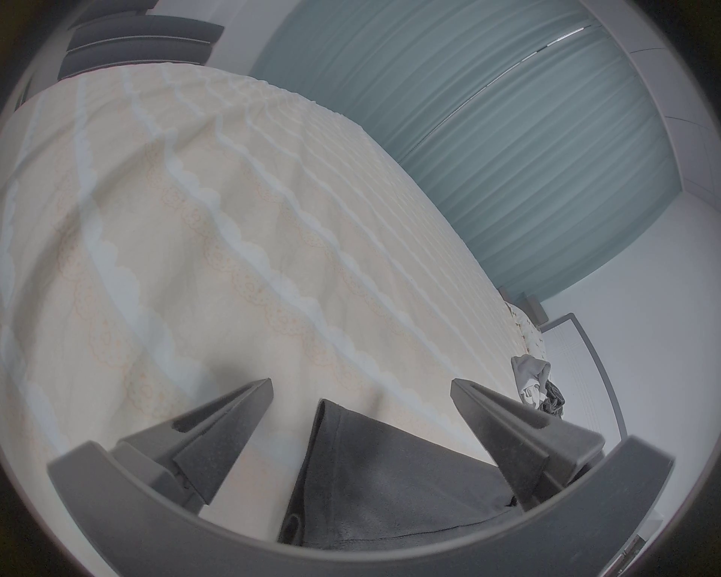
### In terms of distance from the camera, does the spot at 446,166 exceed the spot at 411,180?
Yes

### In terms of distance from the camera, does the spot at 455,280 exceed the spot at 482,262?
No

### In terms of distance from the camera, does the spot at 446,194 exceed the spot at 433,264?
Yes

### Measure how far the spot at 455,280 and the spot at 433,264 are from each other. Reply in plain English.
About 0.107 meters, straight-line.

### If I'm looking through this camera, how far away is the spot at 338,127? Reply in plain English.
Approximately 0.527 meters.

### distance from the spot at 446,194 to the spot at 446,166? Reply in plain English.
~0.192 meters

